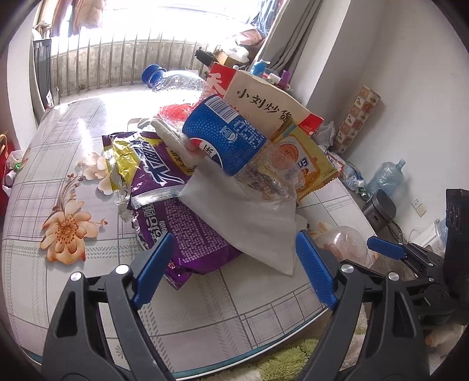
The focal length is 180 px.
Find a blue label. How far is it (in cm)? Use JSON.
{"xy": [214, 126], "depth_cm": 17.9}
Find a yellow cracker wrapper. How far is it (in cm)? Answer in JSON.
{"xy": [318, 171], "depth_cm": 25.2}
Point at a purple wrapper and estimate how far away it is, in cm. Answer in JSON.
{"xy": [201, 250], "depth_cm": 15.1}
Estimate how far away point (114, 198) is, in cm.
18.0
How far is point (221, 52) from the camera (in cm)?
139.2
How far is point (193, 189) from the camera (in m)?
0.168
